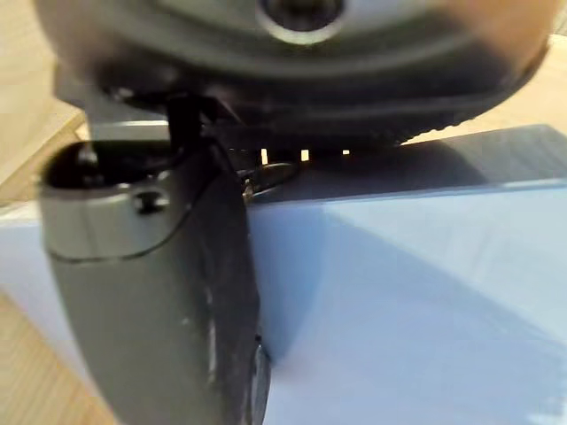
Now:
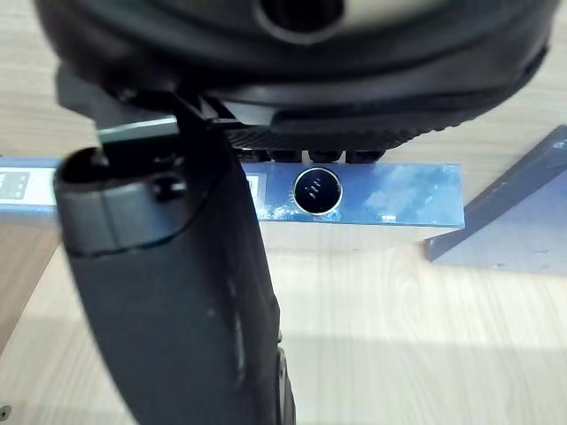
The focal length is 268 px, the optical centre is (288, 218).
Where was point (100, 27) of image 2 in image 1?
on the gripper
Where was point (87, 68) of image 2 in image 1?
on the gripper
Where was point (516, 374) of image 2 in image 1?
out of view
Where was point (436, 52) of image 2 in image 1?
on the gripper
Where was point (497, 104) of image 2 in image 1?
on the gripper
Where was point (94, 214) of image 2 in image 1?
moved
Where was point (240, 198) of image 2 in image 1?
on the gripper
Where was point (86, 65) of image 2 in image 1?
on the gripper
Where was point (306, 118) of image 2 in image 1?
on the gripper
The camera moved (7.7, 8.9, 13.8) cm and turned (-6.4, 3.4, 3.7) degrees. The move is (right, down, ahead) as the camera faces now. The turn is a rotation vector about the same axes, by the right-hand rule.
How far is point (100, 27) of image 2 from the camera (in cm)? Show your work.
Match in image 1: it moves with the camera, so can't triangulate
Depth ≈ 4.3 cm
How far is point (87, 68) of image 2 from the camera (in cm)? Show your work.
Match in image 1: it moves with the camera, so can't triangulate
Depth ≈ 5.0 cm
